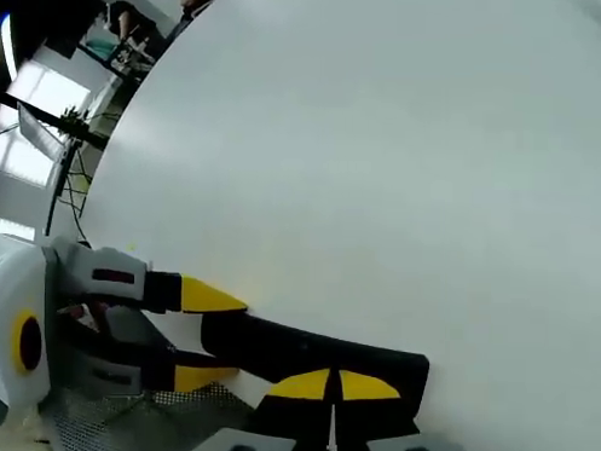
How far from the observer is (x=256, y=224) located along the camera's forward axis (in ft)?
0.60

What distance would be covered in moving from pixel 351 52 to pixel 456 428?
11.56 inches

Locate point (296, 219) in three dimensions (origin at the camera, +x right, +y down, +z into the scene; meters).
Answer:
(-0.002, -0.004, 0.167)

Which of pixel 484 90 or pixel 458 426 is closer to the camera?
pixel 458 426

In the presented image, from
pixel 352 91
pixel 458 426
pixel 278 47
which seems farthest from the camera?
pixel 278 47

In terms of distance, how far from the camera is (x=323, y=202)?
161 mm

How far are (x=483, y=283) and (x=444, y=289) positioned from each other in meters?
0.02

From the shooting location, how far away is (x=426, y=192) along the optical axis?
0.13 metres

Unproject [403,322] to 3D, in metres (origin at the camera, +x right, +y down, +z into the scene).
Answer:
(0.054, 0.051, 0.120)

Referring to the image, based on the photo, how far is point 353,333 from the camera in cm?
13.0

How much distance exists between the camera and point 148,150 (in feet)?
1.09

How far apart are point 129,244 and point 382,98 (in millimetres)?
329

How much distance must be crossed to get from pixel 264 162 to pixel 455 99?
0.15m

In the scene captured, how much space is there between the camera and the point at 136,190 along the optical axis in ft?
1.03

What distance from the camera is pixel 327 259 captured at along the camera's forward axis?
150 millimetres

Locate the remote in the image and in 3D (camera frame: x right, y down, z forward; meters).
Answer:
[317, 360], at (0.008, 0.075, 0.127)

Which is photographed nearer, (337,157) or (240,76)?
(337,157)

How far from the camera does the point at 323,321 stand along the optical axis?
5.53 inches
